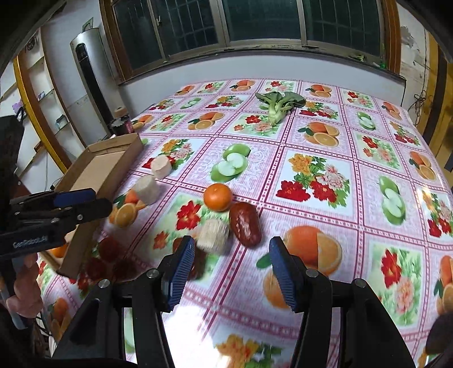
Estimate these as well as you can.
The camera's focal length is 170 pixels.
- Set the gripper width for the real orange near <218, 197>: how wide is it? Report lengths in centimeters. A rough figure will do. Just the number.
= 3
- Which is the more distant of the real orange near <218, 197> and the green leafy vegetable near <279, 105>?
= green leafy vegetable
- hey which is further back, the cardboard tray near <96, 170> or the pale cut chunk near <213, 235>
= cardboard tray
